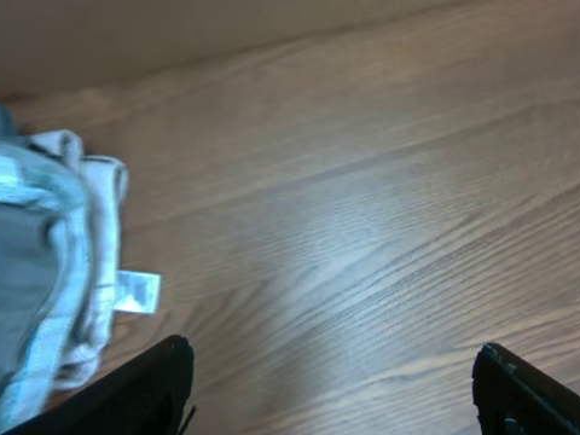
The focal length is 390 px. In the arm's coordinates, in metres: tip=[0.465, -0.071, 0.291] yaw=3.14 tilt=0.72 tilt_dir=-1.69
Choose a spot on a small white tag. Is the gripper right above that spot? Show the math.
Small white tag: pixel (137, 295)
Spot straight below the gripper: (303, 329)
Gap right in the image ≈ -0.157 m
Gap up in the image ≈ 0.030 m
Image right, in the arm's axes = (cos(yaw), sin(yaw)) = (cos(3.14), sin(3.14)) = (-1.000, 0.002)
Image up, in the arm's axes = (-sin(yaw), cos(yaw)) = (-0.002, -1.000)
Move = gap right * image right + gap up * image up = -0.157 * (-1.000, 0.002) + 0.030 * (-0.002, -1.000) = (0.157, -0.030) m
New position = tip + move = (0.465, -0.071) + (0.157, -0.030) = (0.622, -0.101) m
Distance to move = sqrt(0.157^2 + (-0.030)^2) = 0.160 m
Lined up (within 0.02 m)? 0.160 >= 0.02, so no
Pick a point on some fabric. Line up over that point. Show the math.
Fabric: pixel (102, 170)
Spot straight below the gripper: (303, 329)
Gap right in the image ≈ -0.192 m
Gap up in the image ≈ 0.141 m
Image right, in the arm's axes = (cos(yaw), sin(yaw)) = (cos(3.14), sin(3.14)) = (-1.000, 0.002)
Image up, in the arm's axes = (-sin(yaw), cos(yaw)) = (-0.002, -1.000)
Move = gap right * image right + gap up * image up = -0.192 * (-1.000, 0.002) + 0.141 * (-0.002, -1.000) = (0.192, -0.141) m
New position = tip + move = (0.465, -0.071) + (0.192, -0.141) = (0.657, -0.212) m
Distance to move = sqrt(0.192^2 + (-0.141)^2) = 0.238 m
Lined up before the move (within 0.02 m)? 0.238 >= 0.02, so no
